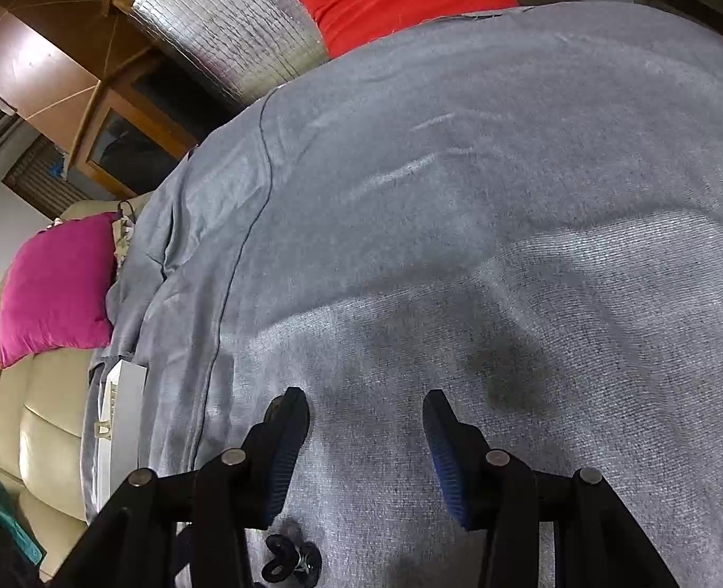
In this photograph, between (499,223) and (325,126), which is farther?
(325,126)

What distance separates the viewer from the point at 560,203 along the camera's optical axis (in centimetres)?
15.3

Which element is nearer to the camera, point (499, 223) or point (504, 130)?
point (499, 223)

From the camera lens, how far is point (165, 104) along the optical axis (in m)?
0.683

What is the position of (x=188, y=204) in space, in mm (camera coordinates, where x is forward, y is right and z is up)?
(539, -327, 173)

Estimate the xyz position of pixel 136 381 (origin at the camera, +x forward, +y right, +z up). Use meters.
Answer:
(0.349, -0.303, -0.114)

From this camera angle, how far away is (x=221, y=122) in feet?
2.756

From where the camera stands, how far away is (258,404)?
0.748 feet

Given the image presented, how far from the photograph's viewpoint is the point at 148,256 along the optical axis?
55.2cm

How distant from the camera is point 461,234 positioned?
185 millimetres

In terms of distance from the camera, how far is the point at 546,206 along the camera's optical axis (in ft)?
0.519

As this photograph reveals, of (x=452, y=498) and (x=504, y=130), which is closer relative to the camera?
(x=452, y=498)

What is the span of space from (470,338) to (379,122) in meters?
0.280

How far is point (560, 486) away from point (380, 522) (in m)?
0.099

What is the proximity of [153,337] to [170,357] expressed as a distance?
3.37 inches

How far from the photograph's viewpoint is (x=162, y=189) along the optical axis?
58.7 centimetres

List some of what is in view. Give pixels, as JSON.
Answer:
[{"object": "pink pillow", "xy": [56, 287]}, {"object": "beige sofa", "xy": [39, 446]}]

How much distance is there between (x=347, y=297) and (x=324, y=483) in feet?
0.392
